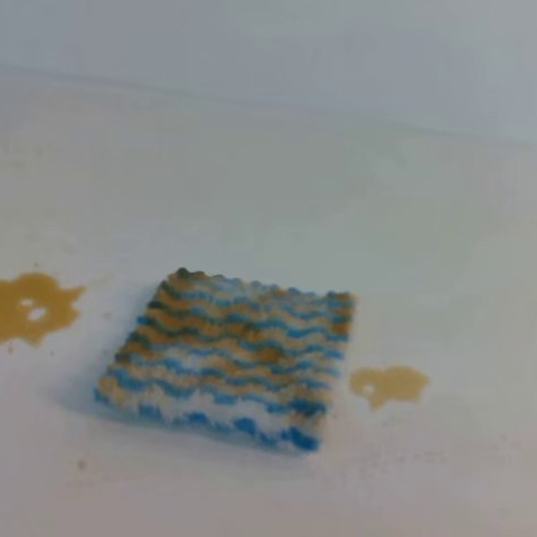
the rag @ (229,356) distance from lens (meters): 0.330
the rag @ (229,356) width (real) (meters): 0.103
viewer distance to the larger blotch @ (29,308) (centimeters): 34.7
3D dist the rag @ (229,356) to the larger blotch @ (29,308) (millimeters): 107
